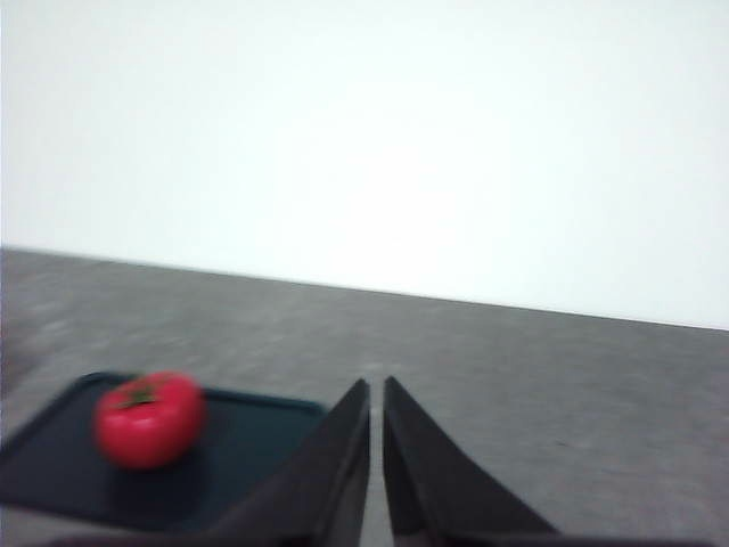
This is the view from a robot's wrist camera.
Input: which is nearer, the spot at [374, 17] or the tray @ [263, 440]
Answer in a sentence.
Output: It's the tray @ [263, 440].
Input: Quick sanity check: the spot at [674, 523] more than 200 millimetres out from the camera? True or false?
Output: true
Input: Work out how far the spot at [665, 376] is from the camera's viewpoint. In mm, please. Tell me briefly.
Output: Looks like 605 millimetres.
Input: How far off is the spot at [474, 513] from whoever took this picture in mm? Answer in a sentence.
Output: That's 70 millimetres.
Input: between the spot at [78, 261] and the spot at [635, 413] which is further from camera
Answer in a sentence.
Output: That's the spot at [78, 261].
Input: For this image, determine the depth of the spot at [388, 345]. In mm, please. Answer in a sentence.
Output: It's roughly 632 millimetres from the lens.
